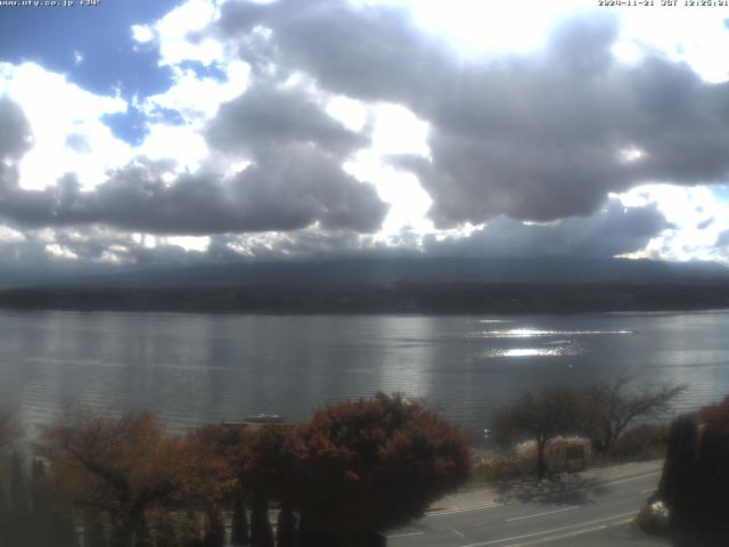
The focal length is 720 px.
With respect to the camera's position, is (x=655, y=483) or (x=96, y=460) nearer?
(x=96, y=460)

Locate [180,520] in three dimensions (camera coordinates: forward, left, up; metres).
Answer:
(10.84, 2.77, -3.71)

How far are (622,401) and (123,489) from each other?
19707 millimetres

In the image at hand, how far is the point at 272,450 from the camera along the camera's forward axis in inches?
500

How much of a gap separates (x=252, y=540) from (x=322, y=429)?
2.44 m

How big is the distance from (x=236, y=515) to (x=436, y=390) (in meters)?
24.7

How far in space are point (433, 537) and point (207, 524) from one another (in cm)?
364

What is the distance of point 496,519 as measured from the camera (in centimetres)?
1299

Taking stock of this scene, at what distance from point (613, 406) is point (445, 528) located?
1438cm

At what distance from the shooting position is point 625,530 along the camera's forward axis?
38.3ft

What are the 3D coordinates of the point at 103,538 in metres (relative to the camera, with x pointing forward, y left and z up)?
(10.08, 3.66, -3.70)

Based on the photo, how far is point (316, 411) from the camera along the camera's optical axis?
14.4 m

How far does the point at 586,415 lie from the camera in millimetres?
22500

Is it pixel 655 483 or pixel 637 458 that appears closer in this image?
pixel 655 483

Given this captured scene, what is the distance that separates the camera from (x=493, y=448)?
74.9 ft

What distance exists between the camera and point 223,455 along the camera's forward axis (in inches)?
533

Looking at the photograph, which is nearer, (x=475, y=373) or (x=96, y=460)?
(x=96, y=460)

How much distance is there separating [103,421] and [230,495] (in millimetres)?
2651

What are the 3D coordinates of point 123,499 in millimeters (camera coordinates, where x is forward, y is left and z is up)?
(10477, 3502, -3287)

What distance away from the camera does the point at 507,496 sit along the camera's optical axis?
50.2 feet

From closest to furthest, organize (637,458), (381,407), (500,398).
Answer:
(381,407)
(637,458)
(500,398)

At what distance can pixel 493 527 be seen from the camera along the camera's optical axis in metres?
12.4

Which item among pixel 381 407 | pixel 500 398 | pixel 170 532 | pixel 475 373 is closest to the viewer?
pixel 170 532
